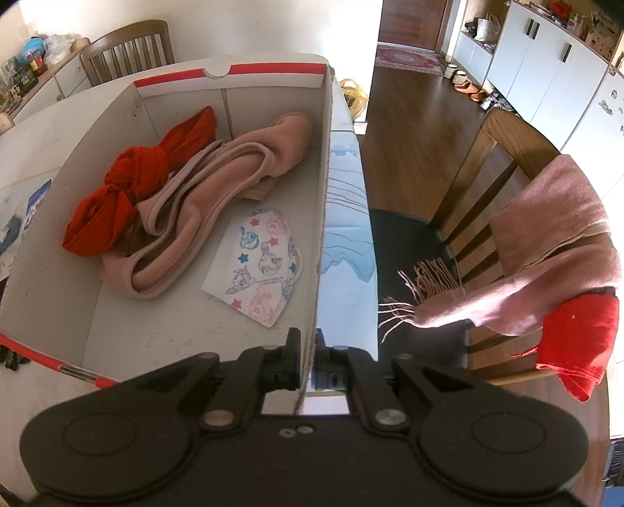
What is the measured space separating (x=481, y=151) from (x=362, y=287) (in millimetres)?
424

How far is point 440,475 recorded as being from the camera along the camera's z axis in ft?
0.126

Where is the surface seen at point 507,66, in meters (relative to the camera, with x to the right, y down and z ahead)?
(1.463, -1.458, 1.330)

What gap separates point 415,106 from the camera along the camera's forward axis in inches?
63.56

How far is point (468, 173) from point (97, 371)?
26.05 inches

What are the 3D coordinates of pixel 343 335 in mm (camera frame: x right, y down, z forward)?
(30, 53, 224)

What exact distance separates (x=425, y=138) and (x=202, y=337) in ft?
5.424

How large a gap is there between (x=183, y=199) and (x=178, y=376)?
0.629ft

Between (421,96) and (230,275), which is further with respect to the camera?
(421,96)

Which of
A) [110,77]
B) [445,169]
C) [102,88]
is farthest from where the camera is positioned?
[445,169]

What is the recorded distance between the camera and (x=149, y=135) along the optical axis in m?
0.278

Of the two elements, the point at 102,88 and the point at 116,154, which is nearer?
the point at 116,154

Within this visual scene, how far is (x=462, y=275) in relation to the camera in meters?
0.596

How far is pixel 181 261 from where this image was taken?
226 mm

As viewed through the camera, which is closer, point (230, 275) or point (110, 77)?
point (230, 275)

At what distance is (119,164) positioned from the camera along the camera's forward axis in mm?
196

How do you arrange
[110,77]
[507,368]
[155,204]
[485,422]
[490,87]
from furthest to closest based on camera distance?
[490,87] → [110,77] → [507,368] → [155,204] → [485,422]

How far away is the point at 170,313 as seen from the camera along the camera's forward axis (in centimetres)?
22.0

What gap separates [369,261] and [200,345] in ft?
0.518

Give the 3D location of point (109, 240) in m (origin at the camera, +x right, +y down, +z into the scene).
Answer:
(-0.158, -0.022, 0.196)

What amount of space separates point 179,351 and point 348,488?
0.200 m

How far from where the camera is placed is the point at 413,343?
526mm

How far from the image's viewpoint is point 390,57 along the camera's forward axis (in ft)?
6.445
